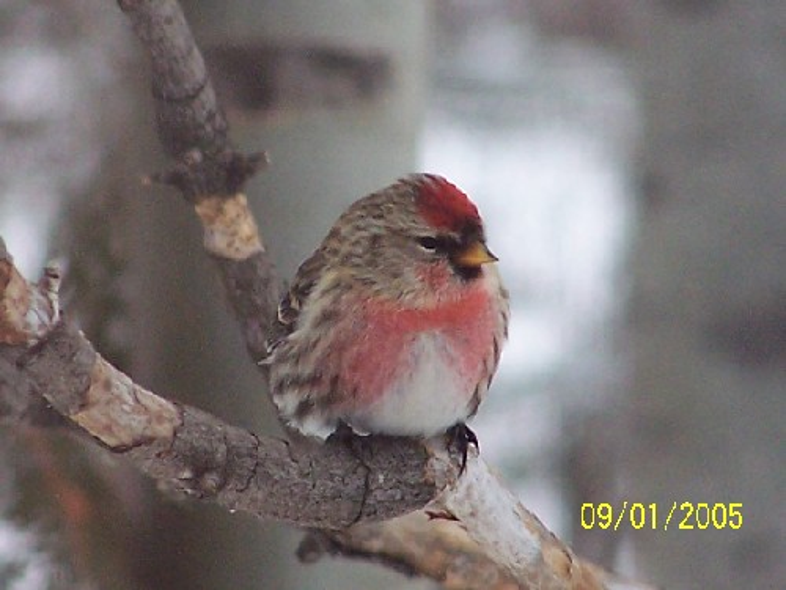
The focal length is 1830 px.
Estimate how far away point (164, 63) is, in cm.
56.6
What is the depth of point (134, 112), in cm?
66.6
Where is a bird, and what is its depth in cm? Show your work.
Position in the image: (392, 318)
Edges: (326, 438), (458, 189)
Apparent span = sqrt((458 - 326)^2 + (438 - 189)^2) = 282 px
Actual span ≈ 9.0 cm
Distance = focal length * actual span / apparent span = 1830 * 9.0 / 282 = 58.4 cm
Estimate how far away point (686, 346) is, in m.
0.723
